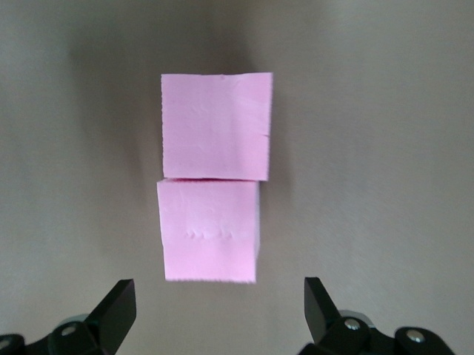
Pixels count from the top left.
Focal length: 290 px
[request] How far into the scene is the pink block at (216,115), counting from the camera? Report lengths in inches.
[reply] ~6.1in
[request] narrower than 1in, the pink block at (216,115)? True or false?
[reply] false
